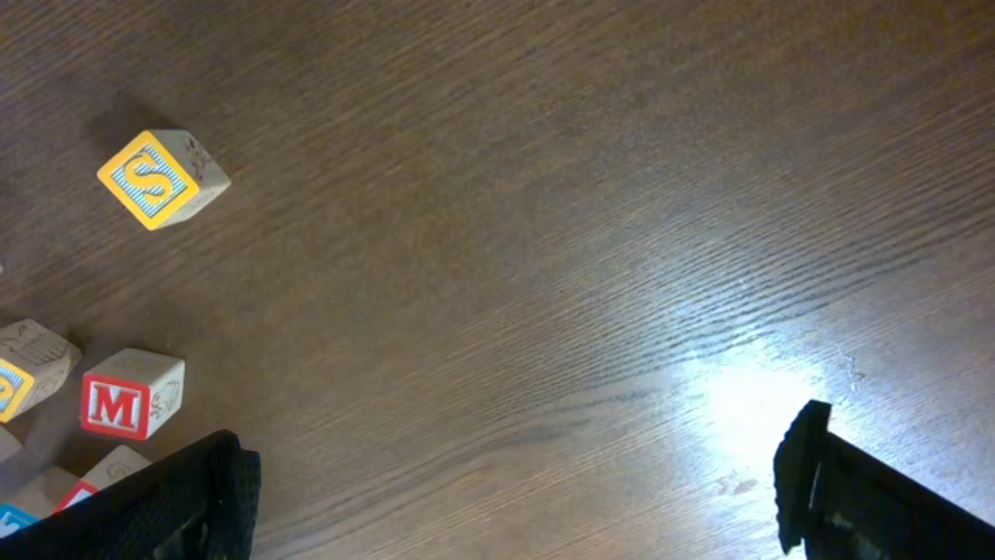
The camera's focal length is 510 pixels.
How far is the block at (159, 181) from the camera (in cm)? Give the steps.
Real size: about 3.9 cm
Opposite edges: (128, 209), (199, 147)
Apparent size = sqrt((199 - 128)^2 + (209 - 147)^2) = 94 px
Depth = focal length * real size / apparent size = 510 * 3.9 / 94 = 21.2 cm
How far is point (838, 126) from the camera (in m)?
0.243
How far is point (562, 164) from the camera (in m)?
0.242
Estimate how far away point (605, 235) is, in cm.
25.3
